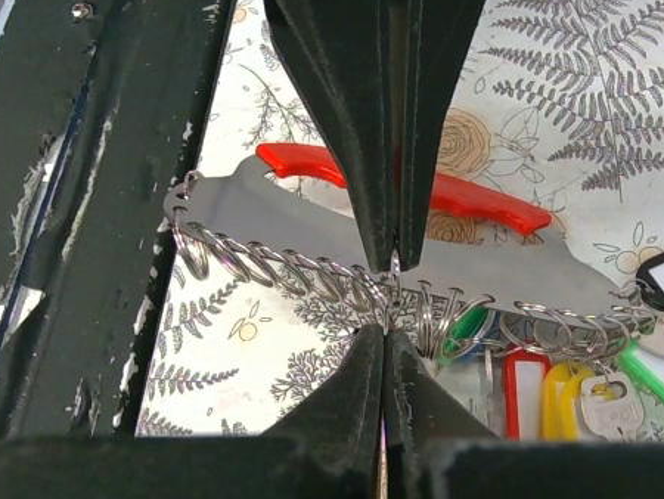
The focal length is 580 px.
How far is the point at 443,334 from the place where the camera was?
0.545 feet

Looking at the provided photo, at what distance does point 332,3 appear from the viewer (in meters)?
0.111

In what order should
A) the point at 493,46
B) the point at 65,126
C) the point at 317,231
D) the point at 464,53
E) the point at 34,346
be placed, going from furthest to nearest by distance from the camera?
the point at 65,126 > the point at 493,46 > the point at 34,346 > the point at 317,231 > the point at 464,53

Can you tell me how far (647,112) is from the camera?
0.239 metres

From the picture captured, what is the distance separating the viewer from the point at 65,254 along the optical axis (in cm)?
26.6

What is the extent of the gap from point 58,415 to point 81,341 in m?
0.030

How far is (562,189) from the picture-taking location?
23.2cm

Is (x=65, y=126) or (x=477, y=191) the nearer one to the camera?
(x=477, y=191)

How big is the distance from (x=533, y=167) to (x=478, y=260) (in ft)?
0.251

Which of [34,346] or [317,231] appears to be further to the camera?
[34,346]

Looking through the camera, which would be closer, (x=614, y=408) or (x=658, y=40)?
(x=614, y=408)

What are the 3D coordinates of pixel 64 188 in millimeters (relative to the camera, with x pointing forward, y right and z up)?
(280, -123, 28)

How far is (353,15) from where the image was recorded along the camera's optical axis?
0.113 meters

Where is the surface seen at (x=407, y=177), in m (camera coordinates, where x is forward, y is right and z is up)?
(0.138, 0.018, 0.017)

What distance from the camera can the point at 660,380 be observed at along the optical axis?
191 millimetres

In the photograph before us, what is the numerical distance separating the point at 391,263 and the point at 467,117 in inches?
5.01

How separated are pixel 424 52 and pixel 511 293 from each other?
83 mm

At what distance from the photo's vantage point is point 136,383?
23.4 cm

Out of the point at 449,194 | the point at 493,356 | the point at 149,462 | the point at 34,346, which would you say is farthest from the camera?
the point at 34,346

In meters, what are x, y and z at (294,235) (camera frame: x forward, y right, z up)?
(0.172, -0.011, 0.004)

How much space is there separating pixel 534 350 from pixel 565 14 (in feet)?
0.584

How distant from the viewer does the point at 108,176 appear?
280 millimetres

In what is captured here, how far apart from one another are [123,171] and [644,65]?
24.3cm
